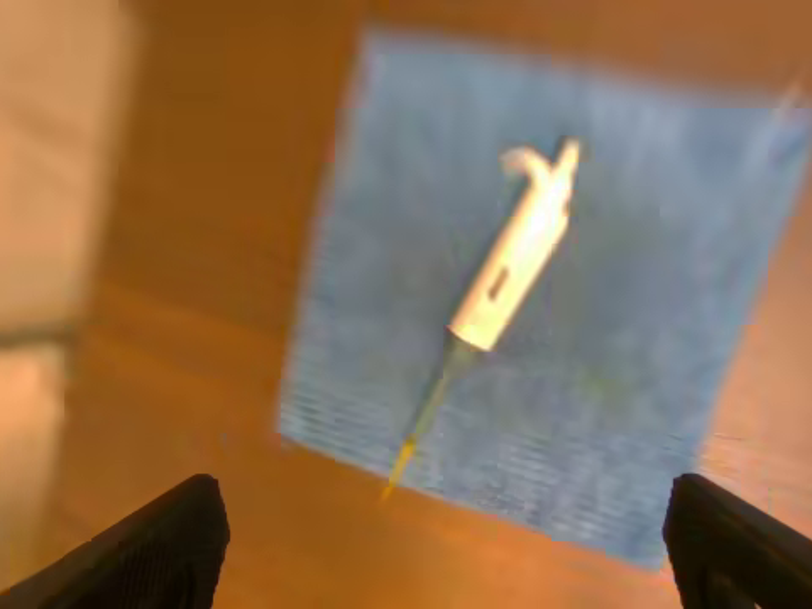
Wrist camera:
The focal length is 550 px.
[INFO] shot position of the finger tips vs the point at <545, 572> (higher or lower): Higher
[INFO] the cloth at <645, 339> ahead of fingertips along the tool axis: 20.1 cm
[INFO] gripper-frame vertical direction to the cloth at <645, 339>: Down
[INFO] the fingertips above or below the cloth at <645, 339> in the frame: Below
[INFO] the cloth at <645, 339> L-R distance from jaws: Right: 10.5 cm
